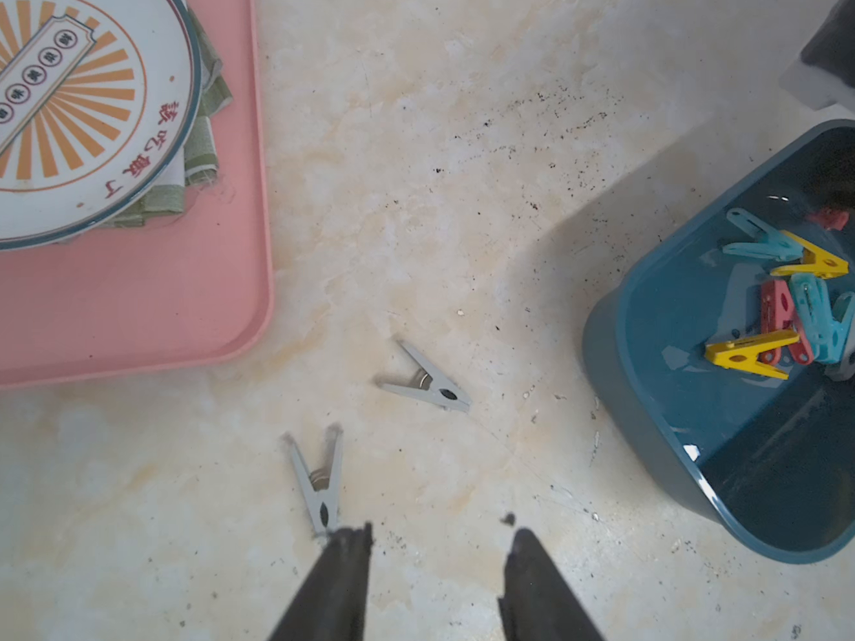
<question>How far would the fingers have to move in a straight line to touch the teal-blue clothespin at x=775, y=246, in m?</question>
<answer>0.333 m</answer>
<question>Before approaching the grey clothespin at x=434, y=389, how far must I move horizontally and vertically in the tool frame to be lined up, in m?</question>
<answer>right: 0.009 m; down: 0.076 m</answer>
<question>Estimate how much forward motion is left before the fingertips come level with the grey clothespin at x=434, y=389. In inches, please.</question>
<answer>5.6 in</answer>
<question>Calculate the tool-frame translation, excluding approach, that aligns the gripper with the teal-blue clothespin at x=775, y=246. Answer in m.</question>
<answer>right: 0.248 m; down: 0.021 m</answer>
